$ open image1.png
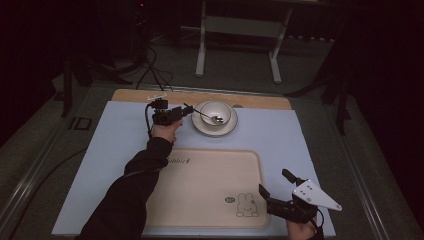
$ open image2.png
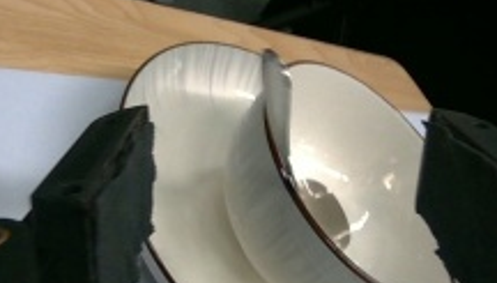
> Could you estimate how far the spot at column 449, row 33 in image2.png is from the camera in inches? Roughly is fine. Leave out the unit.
48
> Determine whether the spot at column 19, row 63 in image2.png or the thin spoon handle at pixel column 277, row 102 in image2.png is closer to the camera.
thin spoon handle at pixel column 277, row 102 in image2.png
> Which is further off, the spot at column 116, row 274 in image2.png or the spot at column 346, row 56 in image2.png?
spot at column 346, row 56 in image2.png
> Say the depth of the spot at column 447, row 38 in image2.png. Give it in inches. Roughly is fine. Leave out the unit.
48
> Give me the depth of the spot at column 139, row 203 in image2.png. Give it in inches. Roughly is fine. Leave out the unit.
4
